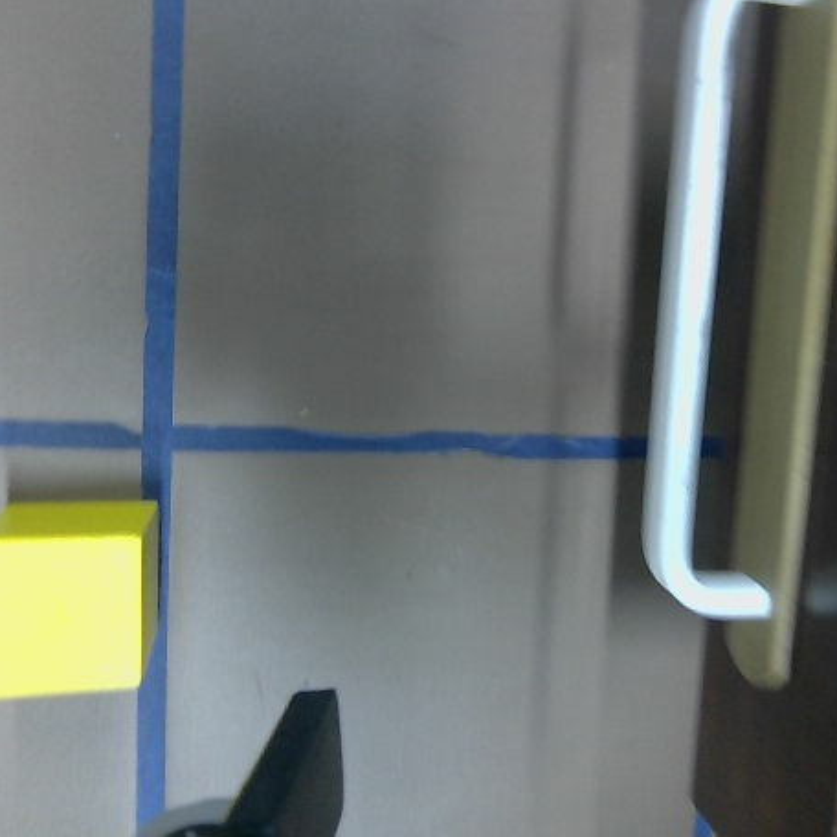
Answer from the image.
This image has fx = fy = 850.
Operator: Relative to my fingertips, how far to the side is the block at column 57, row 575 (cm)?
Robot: Left 16.6 cm.
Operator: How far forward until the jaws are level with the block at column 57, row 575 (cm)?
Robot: 11.7 cm.
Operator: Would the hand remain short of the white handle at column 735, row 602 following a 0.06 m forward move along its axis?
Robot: Yes.
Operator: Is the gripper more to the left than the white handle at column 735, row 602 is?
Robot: Yes.
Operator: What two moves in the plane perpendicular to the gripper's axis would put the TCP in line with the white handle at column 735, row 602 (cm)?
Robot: Right 6.2 cm, down 3.0 cm.
